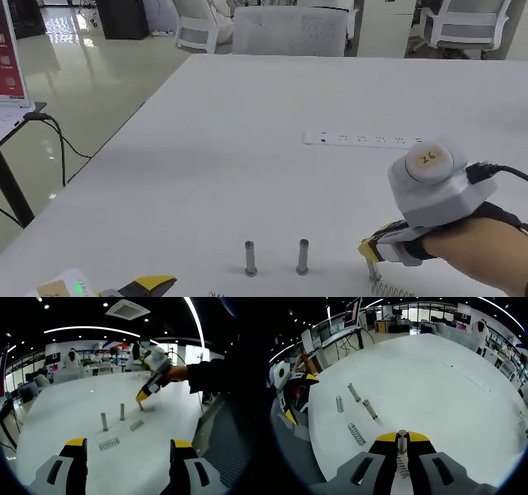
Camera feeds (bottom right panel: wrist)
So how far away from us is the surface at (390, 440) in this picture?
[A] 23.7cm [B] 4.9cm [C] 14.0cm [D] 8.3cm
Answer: D
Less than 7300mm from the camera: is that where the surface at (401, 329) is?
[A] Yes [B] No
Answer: A
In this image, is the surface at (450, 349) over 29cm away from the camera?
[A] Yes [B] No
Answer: A
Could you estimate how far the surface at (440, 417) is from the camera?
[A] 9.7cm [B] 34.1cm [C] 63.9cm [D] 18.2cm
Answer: D
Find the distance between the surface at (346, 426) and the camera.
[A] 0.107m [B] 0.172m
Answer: B
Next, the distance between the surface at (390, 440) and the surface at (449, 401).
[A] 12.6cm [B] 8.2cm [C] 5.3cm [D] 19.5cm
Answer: D
